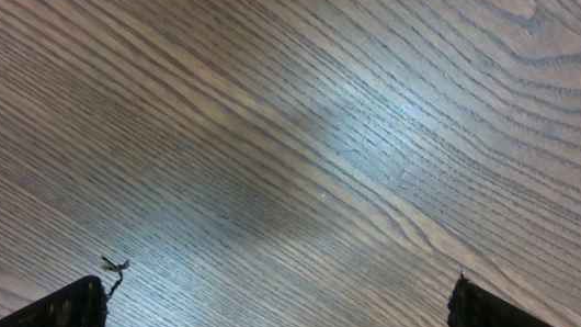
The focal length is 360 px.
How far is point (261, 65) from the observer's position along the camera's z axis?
186 mm

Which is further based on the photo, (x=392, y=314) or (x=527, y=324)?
(x=392, y=314)

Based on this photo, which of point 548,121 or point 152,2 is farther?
point 548,121

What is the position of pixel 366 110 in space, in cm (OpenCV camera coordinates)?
(4.1, -2.9, 19.4)

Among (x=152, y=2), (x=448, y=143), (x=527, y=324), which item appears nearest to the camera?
(x=527, y=324)

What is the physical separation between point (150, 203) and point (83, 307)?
0.12 m

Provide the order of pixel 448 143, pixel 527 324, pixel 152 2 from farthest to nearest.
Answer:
pixel 448 143 → pixel 152 2 → pixel 527 324

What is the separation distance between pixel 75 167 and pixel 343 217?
0.497 feet

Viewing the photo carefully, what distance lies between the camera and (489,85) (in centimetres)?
19.5

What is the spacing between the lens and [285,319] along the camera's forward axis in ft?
0.71

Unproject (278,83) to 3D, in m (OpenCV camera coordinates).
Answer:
(-0.006, -0.042, 0.188)

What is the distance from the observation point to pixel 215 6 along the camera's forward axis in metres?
0.18

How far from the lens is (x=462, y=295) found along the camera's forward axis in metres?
0.09

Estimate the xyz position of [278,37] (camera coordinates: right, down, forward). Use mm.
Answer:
(-6, -64, 184)

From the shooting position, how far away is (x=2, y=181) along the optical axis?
0.19 m

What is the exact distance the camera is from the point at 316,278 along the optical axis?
0.21 metres

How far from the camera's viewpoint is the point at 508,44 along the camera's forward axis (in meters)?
0.19

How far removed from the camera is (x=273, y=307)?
21.4 centimetres

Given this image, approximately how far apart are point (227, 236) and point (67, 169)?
95 millimetres

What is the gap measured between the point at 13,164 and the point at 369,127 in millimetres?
195

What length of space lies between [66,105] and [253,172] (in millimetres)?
104

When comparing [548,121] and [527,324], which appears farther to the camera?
[548,121]

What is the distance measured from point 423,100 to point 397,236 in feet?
0.26
